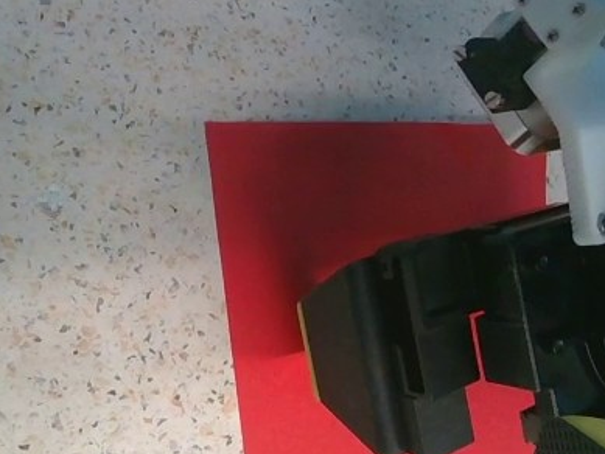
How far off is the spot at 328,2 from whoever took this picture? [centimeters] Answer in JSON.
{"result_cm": 26.6}
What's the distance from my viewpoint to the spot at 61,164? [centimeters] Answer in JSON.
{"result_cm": 19.4}
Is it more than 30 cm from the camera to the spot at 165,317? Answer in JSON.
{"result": false}
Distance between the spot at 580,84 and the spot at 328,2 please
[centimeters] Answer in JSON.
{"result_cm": 12.7}
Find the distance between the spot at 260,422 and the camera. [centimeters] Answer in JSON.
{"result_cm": 22.3}
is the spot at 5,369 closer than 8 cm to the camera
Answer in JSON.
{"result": false}
